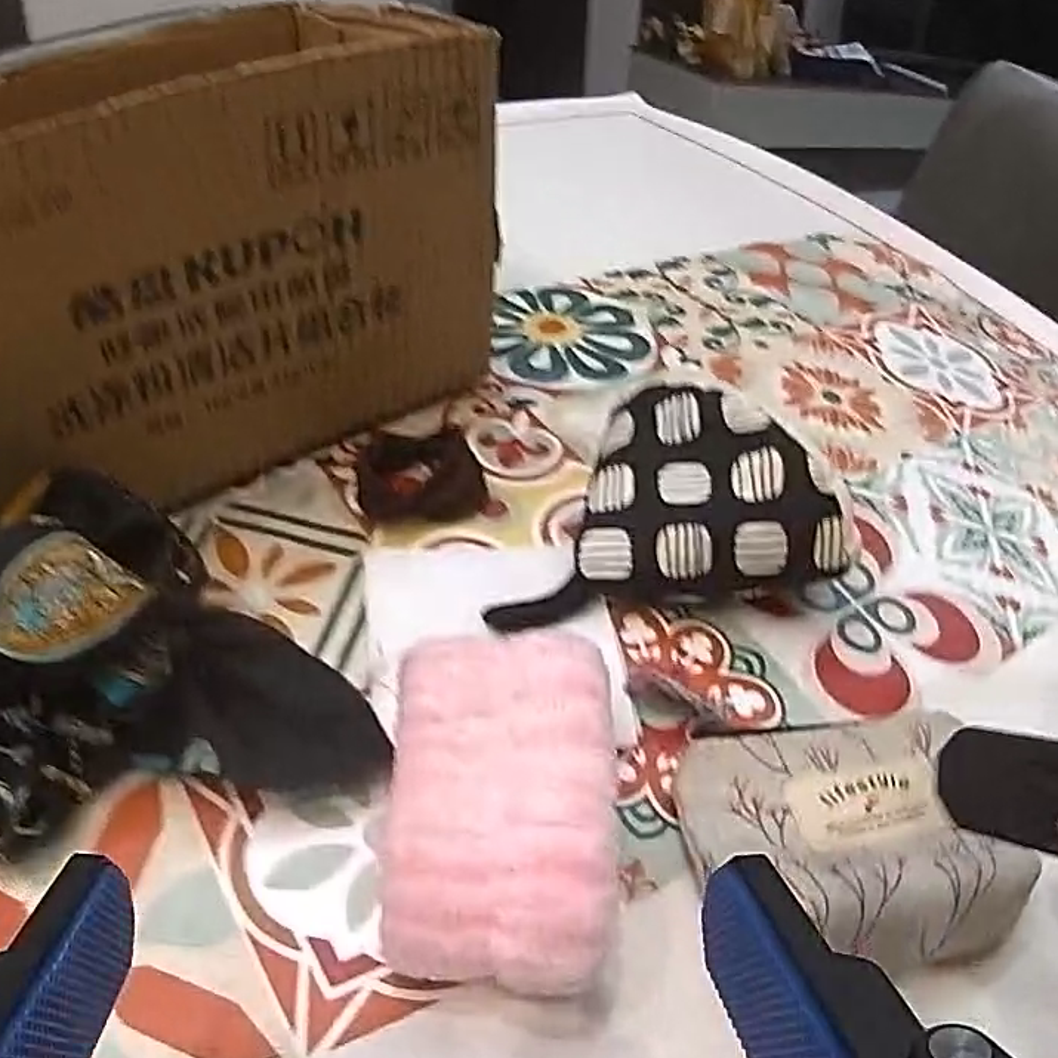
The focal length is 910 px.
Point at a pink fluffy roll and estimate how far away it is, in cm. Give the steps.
Position in the image: (497, 835)
Edge pixels: (384, 818), (613, 811)
Apparent size = sqrt((613 - 384)^2 + (818 - 811)^2) = 229 px
Real size ≈ 5.1 cm
Depth = focal length * real size / apparent size = 910 * 5.1 / 229 = 20.3 cm
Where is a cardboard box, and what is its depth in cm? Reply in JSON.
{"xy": [185, 253], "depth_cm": 25.6}
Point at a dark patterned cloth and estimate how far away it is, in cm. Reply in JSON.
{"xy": [703, 500], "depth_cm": 27.3}
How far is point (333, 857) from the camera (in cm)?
23.5
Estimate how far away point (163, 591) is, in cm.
24.9
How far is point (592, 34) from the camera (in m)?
2.378
